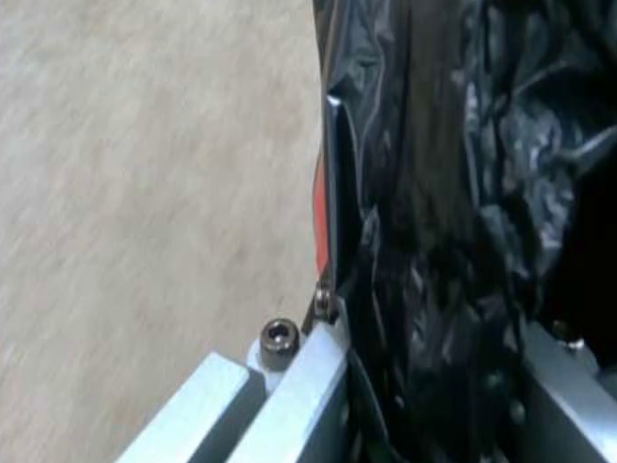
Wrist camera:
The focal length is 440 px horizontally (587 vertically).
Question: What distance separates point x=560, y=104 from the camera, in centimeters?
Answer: Roughly 8.4 cm from the viewpoint.

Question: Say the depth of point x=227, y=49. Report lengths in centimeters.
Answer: I'd estimate 49.8 cm.

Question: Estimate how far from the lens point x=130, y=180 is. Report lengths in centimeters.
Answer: Somewhere near 43.3 cm.

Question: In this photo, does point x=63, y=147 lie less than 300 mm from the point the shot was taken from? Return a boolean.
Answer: False

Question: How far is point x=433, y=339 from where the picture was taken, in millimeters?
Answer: Roughly 100 mm.

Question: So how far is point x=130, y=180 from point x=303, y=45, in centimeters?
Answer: Roughly 23.4 cm in a straight line.

